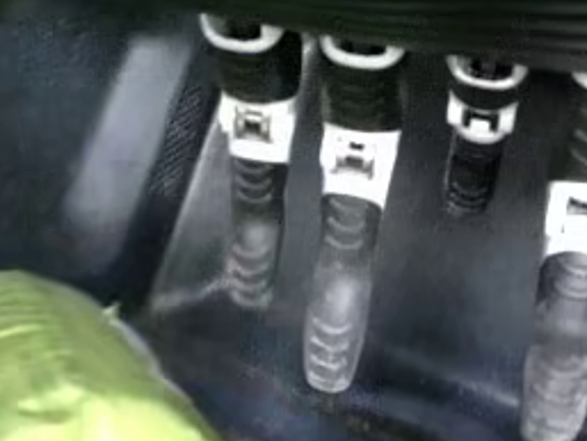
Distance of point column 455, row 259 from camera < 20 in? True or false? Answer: True.
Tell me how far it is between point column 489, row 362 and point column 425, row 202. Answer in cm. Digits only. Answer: 7.2
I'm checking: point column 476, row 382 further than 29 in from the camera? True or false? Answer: False.
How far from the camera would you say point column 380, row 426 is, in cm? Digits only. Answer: 32.3
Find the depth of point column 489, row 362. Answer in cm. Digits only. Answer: 32.4
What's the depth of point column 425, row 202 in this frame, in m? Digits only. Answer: 0.349
